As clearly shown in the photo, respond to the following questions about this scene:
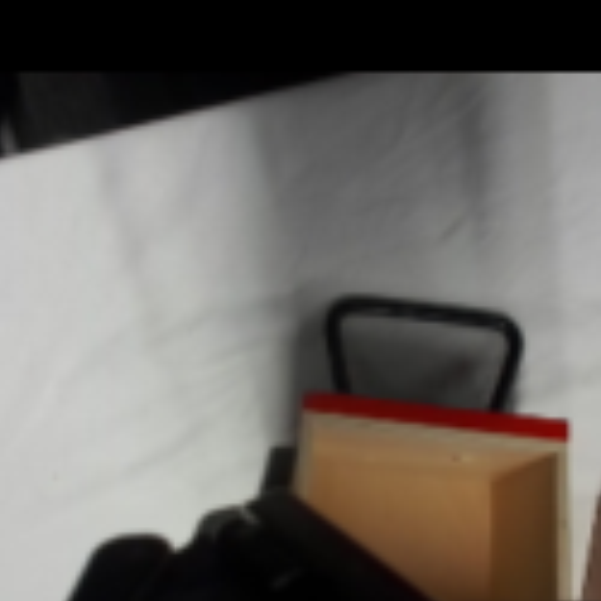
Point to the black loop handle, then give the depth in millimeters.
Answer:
[420, 348], 310 millimeters

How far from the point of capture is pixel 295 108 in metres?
0.30

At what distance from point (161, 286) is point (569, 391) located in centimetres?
22.8

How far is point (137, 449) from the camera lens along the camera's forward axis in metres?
0.33

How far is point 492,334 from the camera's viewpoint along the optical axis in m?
0.31

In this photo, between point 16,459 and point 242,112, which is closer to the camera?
point 242,112

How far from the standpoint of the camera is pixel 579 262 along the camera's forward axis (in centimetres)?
29.7

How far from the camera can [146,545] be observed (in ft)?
0.33

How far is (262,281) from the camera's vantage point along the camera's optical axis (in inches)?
12.24

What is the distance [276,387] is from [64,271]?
12.5 cm

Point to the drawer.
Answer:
(439, 516)

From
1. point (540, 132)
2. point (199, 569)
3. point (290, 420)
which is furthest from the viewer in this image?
point (290, 420)

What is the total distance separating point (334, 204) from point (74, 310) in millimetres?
148

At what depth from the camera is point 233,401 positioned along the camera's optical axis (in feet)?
1.06

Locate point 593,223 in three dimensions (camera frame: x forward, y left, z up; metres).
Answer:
(0.293, -0.148, 0.039)

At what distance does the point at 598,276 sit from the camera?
29.7 cm

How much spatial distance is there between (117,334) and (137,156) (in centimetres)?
9.2

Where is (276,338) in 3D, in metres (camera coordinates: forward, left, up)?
(0.316, 0.013, -0.021)

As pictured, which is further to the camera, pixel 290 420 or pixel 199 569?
pixel 290 420
